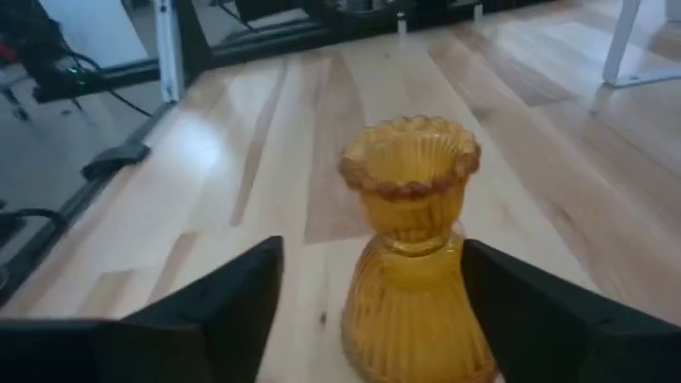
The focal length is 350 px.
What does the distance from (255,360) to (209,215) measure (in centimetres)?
17.1

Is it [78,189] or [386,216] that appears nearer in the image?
[386,216]

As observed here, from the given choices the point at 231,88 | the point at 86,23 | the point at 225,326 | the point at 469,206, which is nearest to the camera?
the point at 225,326

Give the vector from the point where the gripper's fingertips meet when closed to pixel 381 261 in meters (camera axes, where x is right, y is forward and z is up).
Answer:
(0.001, 0.000, -0.002)

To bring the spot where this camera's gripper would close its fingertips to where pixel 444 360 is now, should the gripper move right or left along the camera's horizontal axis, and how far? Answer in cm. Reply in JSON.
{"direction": "right", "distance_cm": 2.2}

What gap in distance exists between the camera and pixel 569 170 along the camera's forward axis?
0.21 metres

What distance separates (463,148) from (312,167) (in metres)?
0.18

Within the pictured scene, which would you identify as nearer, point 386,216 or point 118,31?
point 386,216

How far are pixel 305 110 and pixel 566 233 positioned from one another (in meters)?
0.25

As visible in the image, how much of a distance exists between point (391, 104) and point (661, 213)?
0.683ft

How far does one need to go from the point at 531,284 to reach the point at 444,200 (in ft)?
0.09

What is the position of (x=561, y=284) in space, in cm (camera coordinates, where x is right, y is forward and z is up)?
(4.6, 7.3, -1.9)

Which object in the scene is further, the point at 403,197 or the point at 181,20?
the point at 181,20

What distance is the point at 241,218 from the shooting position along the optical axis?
0.744 feet

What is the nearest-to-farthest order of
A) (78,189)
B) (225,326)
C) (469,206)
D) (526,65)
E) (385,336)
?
(225,326) < (385,336) < (469,206) < (78,189) < (526,65)

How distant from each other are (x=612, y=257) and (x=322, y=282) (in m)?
0.13

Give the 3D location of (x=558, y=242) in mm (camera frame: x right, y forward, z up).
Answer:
(104, 168, -23)

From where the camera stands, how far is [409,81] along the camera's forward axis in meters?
0.35

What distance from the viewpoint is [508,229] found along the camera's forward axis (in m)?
0.18

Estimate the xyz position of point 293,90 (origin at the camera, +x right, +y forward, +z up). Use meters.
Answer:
(-0.057, 0.391, 0.117)

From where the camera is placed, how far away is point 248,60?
0.52 meters

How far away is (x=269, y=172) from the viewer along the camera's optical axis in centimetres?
26.5

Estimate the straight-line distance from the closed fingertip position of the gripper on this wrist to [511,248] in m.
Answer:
0.10

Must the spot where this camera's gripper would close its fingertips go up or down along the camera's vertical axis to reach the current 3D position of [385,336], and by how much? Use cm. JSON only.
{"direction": "down", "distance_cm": 2.8}

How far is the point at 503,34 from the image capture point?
41.2 cm

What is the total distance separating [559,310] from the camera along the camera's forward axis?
2.53 inches

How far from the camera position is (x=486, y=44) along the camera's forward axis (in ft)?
1.30
